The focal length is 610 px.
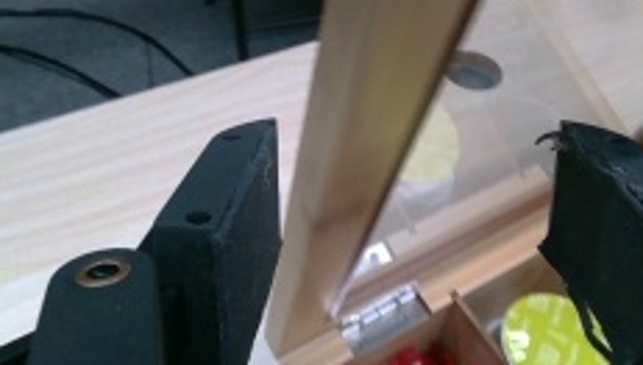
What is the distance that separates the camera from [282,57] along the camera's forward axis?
480 mm

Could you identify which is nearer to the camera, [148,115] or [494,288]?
[494,288]

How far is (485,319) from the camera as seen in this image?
29.1 centimetres

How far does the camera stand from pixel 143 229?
0.37m

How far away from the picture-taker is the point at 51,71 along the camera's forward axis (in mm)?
1382

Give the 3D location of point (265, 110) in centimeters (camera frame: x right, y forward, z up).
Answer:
(-3.9, 43.9, 5.3)

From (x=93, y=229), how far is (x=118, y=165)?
0.05 metres

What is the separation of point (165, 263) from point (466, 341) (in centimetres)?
21.5

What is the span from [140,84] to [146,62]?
0.257 ft

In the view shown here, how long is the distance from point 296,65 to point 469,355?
0.913ft

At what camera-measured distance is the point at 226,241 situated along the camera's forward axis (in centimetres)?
7.6

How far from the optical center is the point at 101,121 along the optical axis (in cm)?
42.5

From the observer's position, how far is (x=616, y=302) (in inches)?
3.22

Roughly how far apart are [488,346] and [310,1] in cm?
146.9

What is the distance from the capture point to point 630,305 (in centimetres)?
7.8

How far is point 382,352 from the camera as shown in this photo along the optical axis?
0.853 feet

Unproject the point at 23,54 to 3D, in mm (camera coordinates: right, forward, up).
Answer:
(-677, 1412, 294)

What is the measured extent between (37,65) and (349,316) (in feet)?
4.43

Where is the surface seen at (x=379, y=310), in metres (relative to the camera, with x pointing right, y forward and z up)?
(0.025, 0.259, -0.054)
